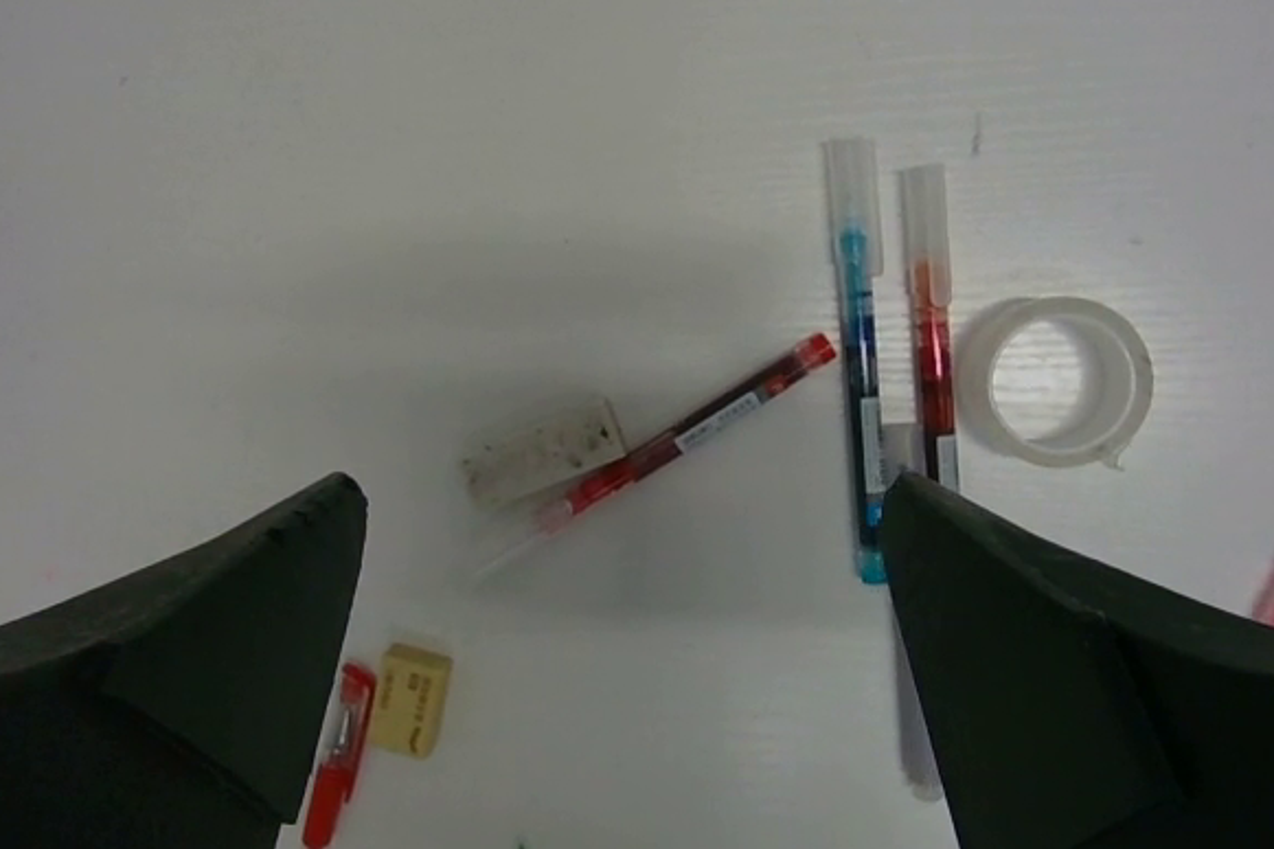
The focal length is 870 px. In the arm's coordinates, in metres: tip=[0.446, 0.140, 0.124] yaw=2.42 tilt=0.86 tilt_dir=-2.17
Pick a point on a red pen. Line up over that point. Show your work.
Red pen: at (336, 775)
Spot straight below the gripper: (685, 439)
Error right in the image ≈ -0.124 m
Error up in the image ≈ -0.117 m
Image right, in the arm's axes = (cos(yaw), sin(yaw)) = (cos(2.42), sin(2.42)) = (-0.751, 0.661)
Image up, in the arm's axes = (-sin(yaw), cos(yaw)) = (-0.661, -0.751)
Move = error right × image right + error up × image up = -0.124 × (-0.751, 0.661) + (-0.117) × (-0.661, -0.751) = (0.170, 0.006) m
Target = tip + move = (0.446, 0.140) + (0.170, 0.006) = (0.616, 0.146) m
Length of the move = √(0.170² + 0.006²) = 0.170 m
Lined up to begin with (within 0.02 m)? 0.170 ≥ 0.02, so no
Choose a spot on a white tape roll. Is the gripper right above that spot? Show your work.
White tape roll: at (1115, 395)
Spot straight below the gripper: (685, 439)
Error right in the image ≈ 0.130 m
Error up in the image ≈ 0.012 m
Image right, in the arm's axes = (cos(yaw), sin(yaw)) = (cos(2.42), sin(2.42)) = (-0.751, 0.661)
Image up, in the arm's axes = (-sin(yaw), cos(yaw)) = (-0.661, -0.751)
Move = error right × image right + error up × image up = 0.130 × (-0.751, 0.661) + 0.012 × (-0.661, -0.751) = (-0.106, 0.077) m
Target = tip + move = (0.446, 0.140) + (-0.106, 0.077) = (0.340, 0.217) m
Length of the move = √((-0.106)² + 0.077²) = 0.131 m
Lined up (within 0.02 m)? 0.131 ≥ 0.02, so no
